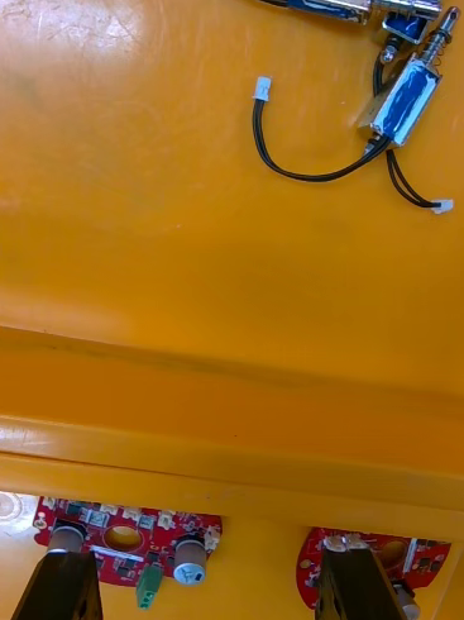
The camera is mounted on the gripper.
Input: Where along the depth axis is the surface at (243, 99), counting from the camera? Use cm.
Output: 20.0 centimeters
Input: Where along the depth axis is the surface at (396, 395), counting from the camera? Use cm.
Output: 23.7 centimeters
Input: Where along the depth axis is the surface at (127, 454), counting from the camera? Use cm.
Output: 17.0 centimeters
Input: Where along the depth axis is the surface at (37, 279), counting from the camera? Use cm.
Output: 21.4 centimeters
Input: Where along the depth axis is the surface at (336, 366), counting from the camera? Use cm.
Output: 23.7 centimeters
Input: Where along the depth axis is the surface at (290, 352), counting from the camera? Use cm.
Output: 23.3 centimeters
